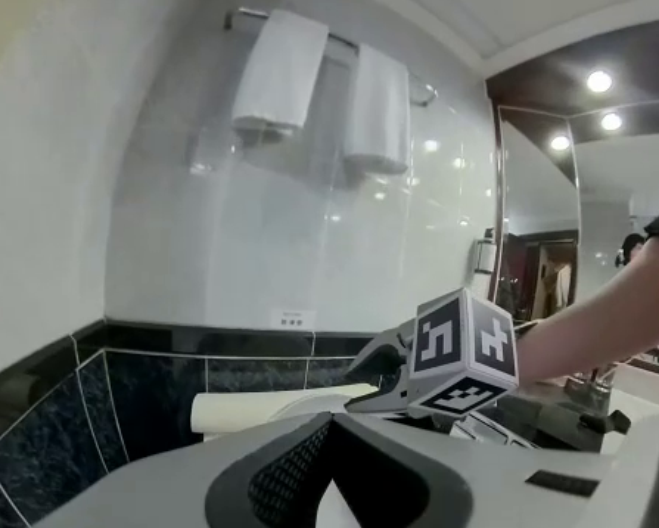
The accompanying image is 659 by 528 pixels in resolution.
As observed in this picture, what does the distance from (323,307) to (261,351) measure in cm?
17.4

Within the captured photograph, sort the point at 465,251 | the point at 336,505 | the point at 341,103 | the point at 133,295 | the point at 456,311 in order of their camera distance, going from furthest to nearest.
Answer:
the point at 465,251, the point at 341,103, the point at 133,295, the point at 336,505, the point at 456,311

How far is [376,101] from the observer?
18.15 inches

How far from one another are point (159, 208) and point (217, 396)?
0.395m

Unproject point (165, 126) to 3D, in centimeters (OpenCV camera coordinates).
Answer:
(-33.5, -29.9, 37.9)

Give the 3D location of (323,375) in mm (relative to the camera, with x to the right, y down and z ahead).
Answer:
(-16, 278, 511)

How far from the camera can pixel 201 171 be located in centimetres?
41.0

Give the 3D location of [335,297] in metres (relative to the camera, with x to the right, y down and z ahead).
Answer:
(0.014, 0.078, 0.522)

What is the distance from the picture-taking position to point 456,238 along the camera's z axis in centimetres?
68.6

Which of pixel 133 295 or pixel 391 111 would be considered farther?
pixel 391 111

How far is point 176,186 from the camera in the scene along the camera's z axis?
39.2 centimetres

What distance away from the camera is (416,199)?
2.022 ft

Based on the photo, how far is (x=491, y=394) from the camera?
12.6 cm

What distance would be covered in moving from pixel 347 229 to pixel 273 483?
1.669 ft

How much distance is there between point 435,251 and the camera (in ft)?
2.124

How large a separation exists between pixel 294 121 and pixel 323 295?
362 millimetres

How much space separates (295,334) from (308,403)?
197 millimetres

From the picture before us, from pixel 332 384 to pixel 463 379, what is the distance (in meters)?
0.474

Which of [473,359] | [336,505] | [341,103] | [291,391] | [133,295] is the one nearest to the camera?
[473,359]

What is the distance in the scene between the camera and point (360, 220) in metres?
0.545

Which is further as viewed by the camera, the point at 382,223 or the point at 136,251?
the point at 382,223

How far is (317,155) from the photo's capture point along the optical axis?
0.502m
